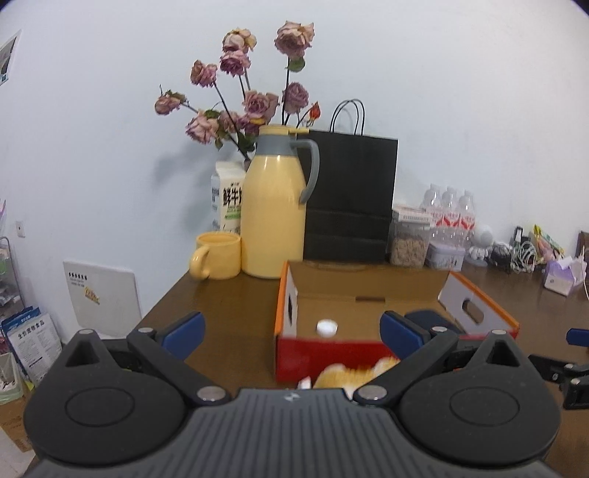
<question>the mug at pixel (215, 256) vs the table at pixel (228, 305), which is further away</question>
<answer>the mug</answer>
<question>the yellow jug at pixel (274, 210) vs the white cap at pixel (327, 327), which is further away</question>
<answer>the yellow jug</answer>
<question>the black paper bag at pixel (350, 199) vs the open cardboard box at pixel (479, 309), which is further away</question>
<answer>the black paper bag</answer>
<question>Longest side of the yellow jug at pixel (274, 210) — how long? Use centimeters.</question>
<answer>31.3 centimeters</answer>
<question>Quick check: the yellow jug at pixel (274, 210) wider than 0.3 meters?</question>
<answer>no</answer>
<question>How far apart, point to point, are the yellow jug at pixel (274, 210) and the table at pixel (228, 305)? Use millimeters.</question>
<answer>203 millimeters</answer>
